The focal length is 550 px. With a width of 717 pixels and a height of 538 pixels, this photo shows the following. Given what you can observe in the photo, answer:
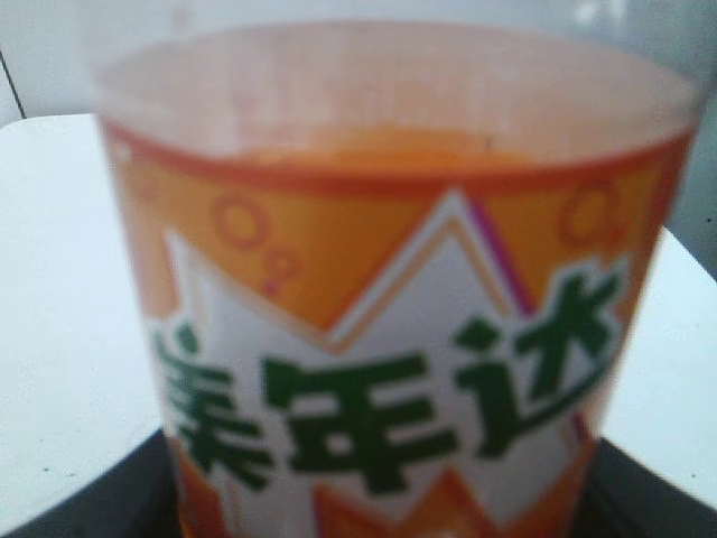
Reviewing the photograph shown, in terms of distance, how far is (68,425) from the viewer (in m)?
0.23

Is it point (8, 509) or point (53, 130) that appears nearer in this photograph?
point (8, 509)

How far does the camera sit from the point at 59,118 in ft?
1.95

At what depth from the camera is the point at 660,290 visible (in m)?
0.28

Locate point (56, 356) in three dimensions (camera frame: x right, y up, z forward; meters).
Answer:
(-0.144, -0.051, 0.266)

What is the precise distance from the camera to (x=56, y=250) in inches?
13.96

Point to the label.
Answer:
(392, 371)

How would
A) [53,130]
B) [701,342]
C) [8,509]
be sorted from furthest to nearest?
[53,130] → [701,342] → [8,509]

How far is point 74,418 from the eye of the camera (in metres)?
0.23

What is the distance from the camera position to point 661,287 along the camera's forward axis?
288 millimetres

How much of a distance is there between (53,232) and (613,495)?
1.271 feet

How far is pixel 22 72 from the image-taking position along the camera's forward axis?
603 mm

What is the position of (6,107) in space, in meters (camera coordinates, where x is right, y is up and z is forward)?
(-0.387, 0.158, 0.610)

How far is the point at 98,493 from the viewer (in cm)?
7.4

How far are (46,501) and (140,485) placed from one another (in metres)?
0.16

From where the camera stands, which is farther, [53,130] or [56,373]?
[53,130]

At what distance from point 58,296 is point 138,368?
0.09 metres

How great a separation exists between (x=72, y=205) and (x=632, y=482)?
0.42 meters
